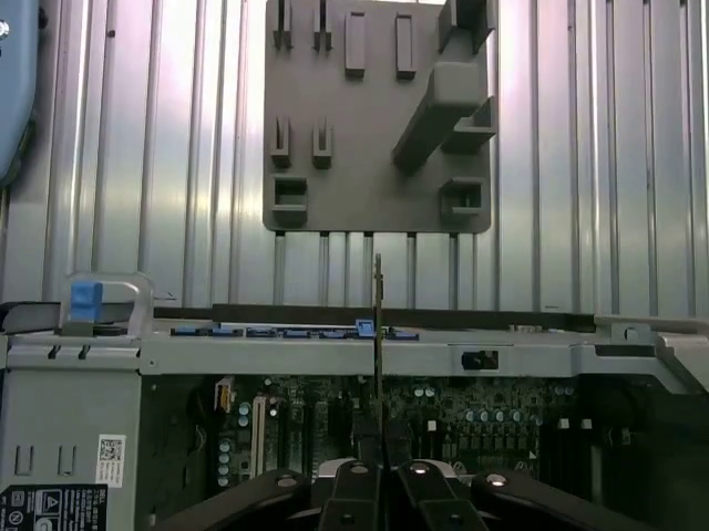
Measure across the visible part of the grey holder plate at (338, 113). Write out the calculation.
True size ~ 20.1 cm
Edge pixels: (265, 115), (494, 117)
Size in the image = sqrt((494 - 265)**2 + (117 - 115)**2) = 229 px
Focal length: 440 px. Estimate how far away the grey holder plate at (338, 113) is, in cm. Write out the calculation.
Distance from the camera = focal length * true size / size in the image = 440 * 20.1 / 229 = 38.6 cm
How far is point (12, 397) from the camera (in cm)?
21.1
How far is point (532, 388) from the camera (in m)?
0.38
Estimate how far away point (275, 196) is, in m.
0.36
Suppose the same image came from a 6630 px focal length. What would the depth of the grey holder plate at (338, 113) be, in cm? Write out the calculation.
Distance from the camera = focal length * true size / size in the image = 6630 * 20.1 / 229 = 581.9 cm
